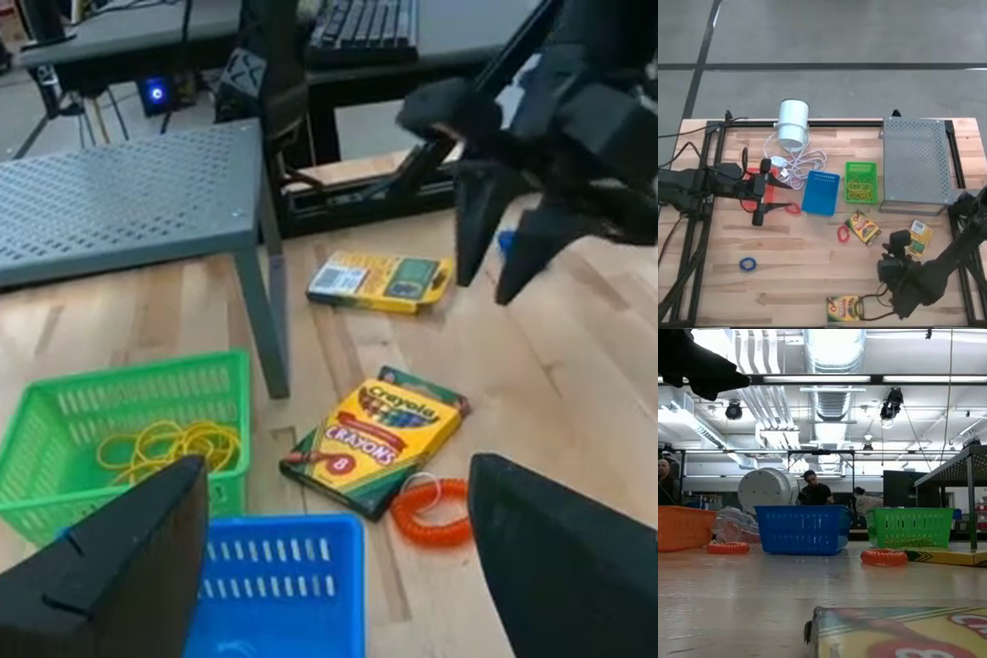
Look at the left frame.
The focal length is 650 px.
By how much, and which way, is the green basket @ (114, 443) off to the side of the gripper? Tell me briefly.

Something like 128 millimetres left.

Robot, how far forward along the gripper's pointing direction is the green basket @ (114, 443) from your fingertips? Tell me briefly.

Roughly 306 millimetres.

